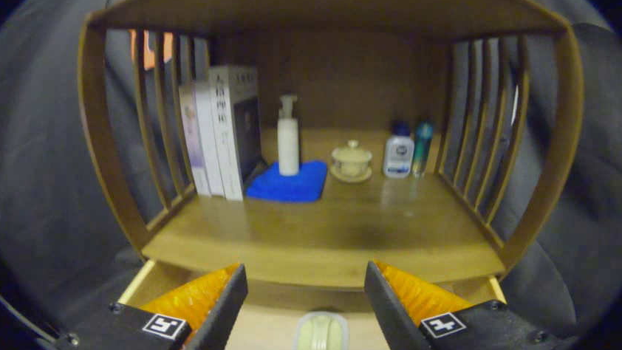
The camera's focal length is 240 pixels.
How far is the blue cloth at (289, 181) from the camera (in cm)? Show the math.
Actual size: about 14.1 cm
Opposite edges: (252, 181), (323, 181)
Apparent size = 323 - 252 = 71 px
Distance from the camera = focal length * actual size / apparent size = 240 * 14.1 / 71 = 47.7 cm
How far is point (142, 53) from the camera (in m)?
0.25
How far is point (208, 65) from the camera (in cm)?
42.6
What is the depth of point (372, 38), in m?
0.40
